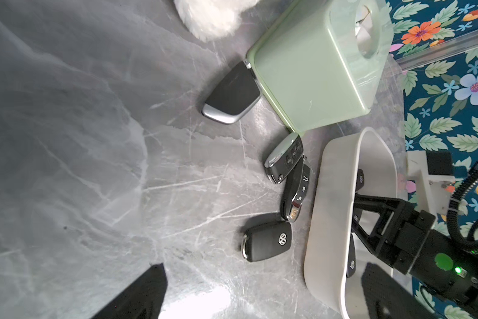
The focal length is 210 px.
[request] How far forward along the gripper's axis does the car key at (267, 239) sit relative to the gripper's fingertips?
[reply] 3.9 inches from the fingertips.
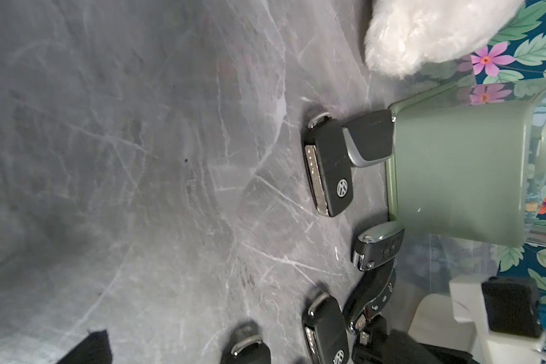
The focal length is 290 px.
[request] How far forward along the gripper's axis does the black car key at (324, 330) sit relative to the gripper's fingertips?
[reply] 3.2 inches from the fingertips.
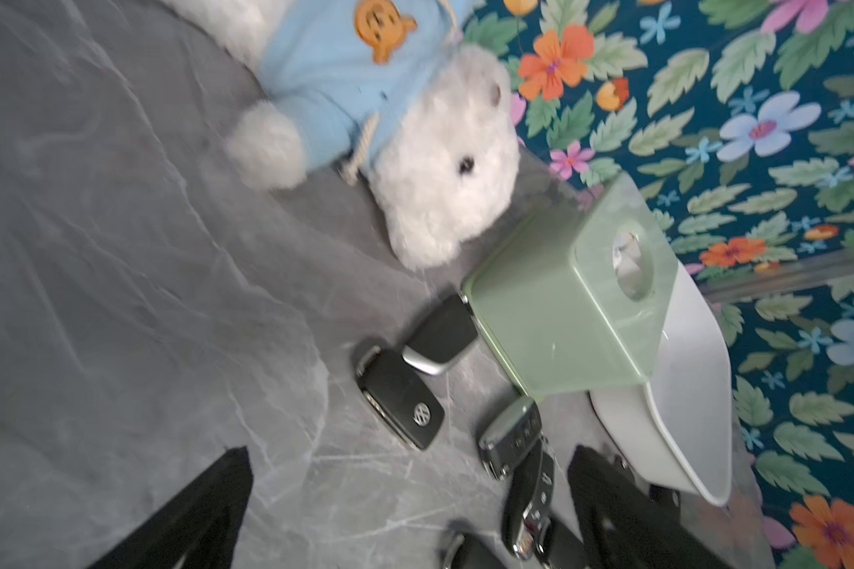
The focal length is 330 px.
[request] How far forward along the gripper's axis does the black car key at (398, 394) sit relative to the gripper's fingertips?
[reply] 3.7 inches from the fingertips.
